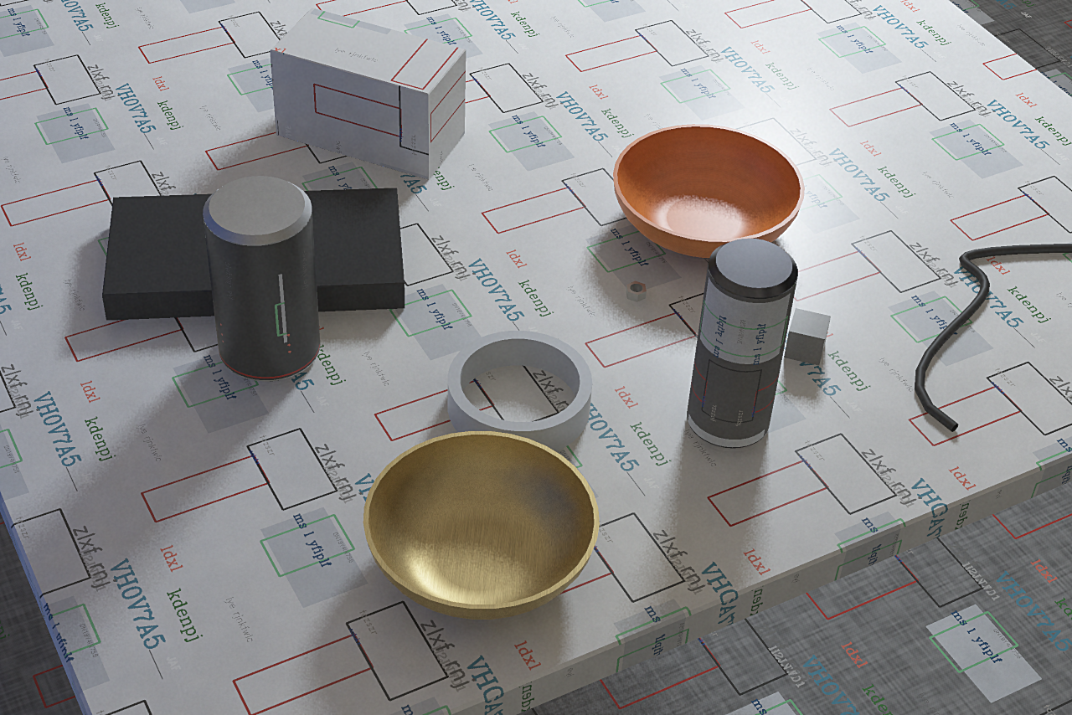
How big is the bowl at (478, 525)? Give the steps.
Actual span ≈ 13.5 cm
Endpoints: (363, 525), (599, 525)
Span in the image = 599 - 363 = 236 px
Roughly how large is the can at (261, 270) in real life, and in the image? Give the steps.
Actual span ≈ 13.2 cm
Endpoints: (254, 176), (271, 380)
Span in the image = √((271 - 254)² + (380 - 176)²) = 205 px
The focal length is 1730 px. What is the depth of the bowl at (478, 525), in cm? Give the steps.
Distance from the camera = focal length × actual span / span in the image = 1730 × 13.5 / 236 = 99.0 cm
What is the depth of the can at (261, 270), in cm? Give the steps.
Distance from the camera = focal length × actual span / span in the image = 1730 × 13.2 / 205 = 111.4 cm
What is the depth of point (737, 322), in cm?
101.5
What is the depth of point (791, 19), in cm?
145.9
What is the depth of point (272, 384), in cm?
111.6
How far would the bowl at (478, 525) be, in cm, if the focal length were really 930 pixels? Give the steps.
Distance from the camera = focal length × actual span / span in the image = 930 × 13.5 / 236 = 53.2 cm
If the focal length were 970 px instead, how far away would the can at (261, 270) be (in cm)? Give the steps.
Distance from the camera = focal length × actual span / span in the image = 970 × 13.2 / 205 = 62.5 cm
